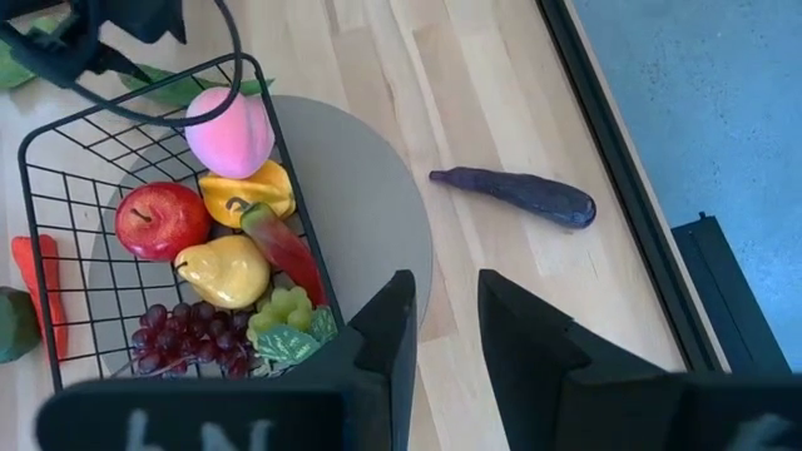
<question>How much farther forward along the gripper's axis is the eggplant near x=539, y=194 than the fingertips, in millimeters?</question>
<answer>around 280 millimeters</answer>
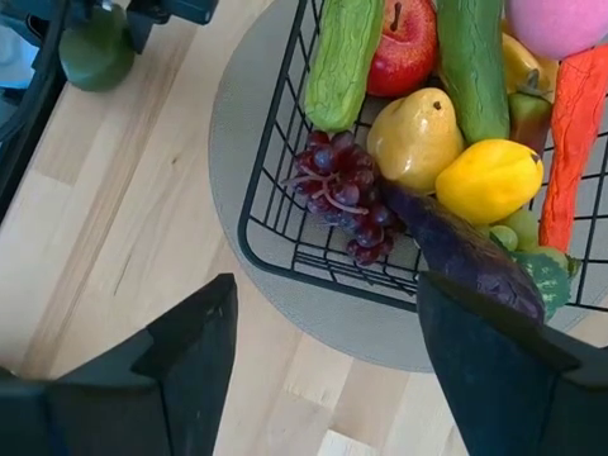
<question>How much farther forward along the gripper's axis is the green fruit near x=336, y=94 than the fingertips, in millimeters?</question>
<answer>around 186 millimeters</answer>
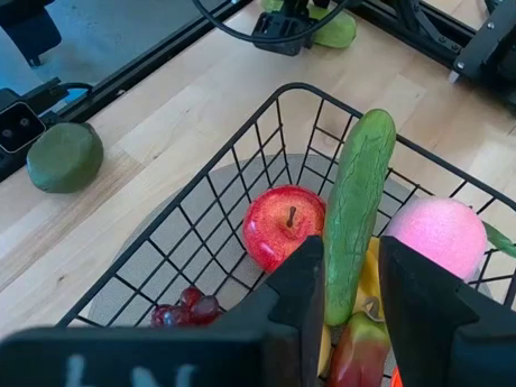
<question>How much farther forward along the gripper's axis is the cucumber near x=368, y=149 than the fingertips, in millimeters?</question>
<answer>around 162 millimeters</answer>
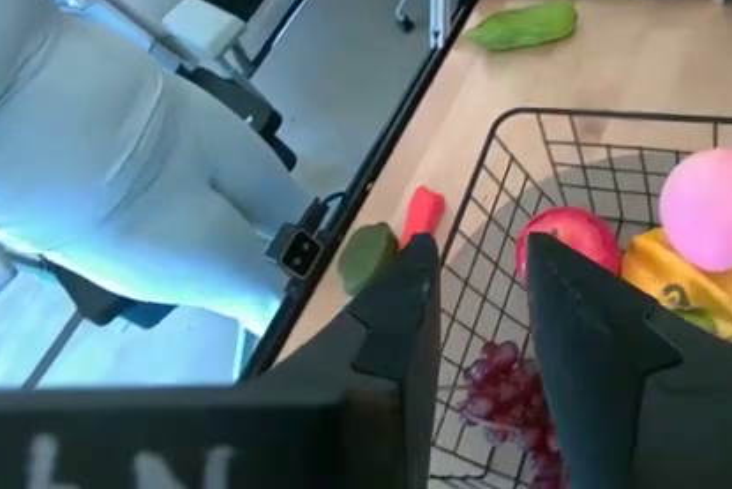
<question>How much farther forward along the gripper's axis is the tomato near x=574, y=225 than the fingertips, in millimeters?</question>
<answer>around 300 millimeters</answer>
